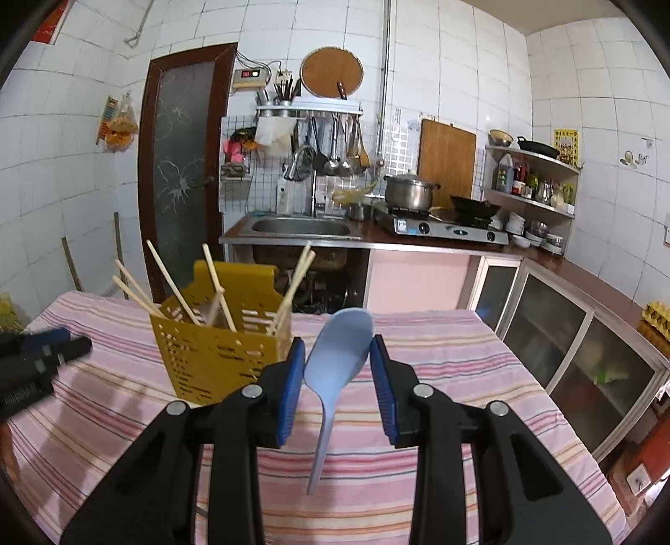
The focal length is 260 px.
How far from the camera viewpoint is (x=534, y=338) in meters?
1.087

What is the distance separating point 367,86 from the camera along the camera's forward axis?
4.083 ft

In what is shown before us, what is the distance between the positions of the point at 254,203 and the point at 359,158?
0.673 m

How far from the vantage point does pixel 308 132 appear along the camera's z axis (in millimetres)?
1288

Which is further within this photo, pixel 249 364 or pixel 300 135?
pixel 300 135

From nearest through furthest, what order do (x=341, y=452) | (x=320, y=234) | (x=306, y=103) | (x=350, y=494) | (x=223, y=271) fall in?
(x=350, y=494), (x=341, y=452), (x=223, y=271), (x=320, y=234), (x=306, y=103)

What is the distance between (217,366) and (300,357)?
17.7 cm

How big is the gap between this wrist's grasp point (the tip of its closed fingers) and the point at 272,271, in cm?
17.8

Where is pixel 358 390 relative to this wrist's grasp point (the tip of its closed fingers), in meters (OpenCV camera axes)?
(0.029, 0.117, 0.192)

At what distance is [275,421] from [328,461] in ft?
0.705

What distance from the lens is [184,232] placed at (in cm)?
149.5

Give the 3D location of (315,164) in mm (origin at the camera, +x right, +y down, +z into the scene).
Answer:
(-109, -584, 1284)

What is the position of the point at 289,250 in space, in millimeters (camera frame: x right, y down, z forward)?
(-194, -102, 1075)

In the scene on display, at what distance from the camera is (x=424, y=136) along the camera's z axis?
4.547 ft

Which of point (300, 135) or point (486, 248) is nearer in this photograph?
point (486, 248)

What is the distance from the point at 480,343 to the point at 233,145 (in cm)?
148.9

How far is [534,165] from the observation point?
4.312 feet

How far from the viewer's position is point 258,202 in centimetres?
145.9

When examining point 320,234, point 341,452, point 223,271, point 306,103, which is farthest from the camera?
point 306,103

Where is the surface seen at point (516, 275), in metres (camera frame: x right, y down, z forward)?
(1.018, 0.000, 1.192)

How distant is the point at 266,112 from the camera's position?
1183 millimetres

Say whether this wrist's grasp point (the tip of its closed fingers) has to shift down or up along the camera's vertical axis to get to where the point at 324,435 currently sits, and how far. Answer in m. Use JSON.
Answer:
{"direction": "down", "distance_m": 0.035}

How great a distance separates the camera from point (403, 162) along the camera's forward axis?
4.732ft

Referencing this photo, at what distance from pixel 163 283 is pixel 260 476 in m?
1.859

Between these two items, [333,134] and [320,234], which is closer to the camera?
[320,234]

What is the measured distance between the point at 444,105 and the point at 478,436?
6.068ft

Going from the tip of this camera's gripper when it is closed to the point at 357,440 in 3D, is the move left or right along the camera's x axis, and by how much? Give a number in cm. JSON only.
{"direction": "right", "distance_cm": 2.4}
